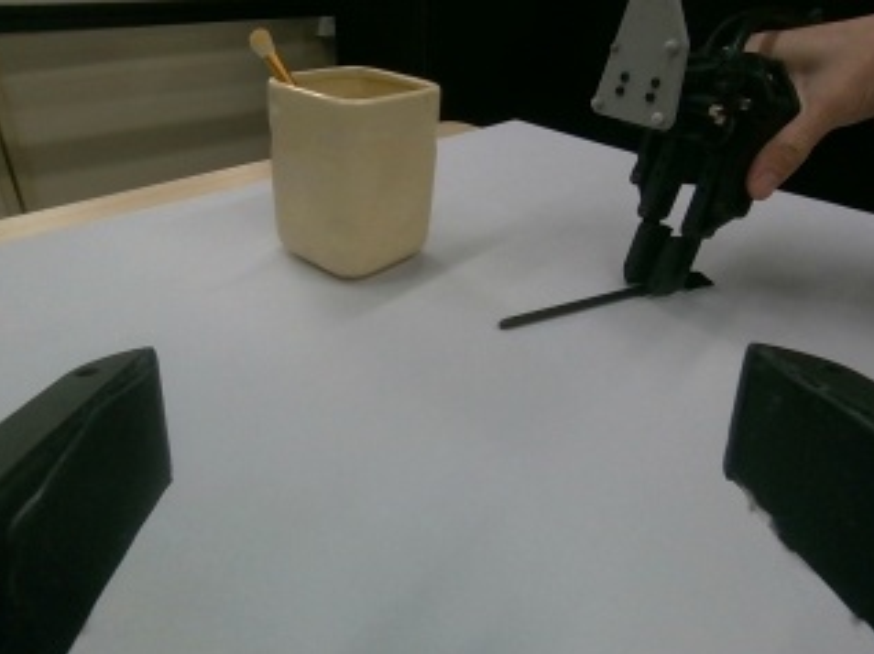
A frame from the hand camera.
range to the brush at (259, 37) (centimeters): 33.7
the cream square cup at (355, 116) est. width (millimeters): 97
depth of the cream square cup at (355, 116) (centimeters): 31.4
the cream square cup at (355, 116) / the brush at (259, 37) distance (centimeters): 8.1
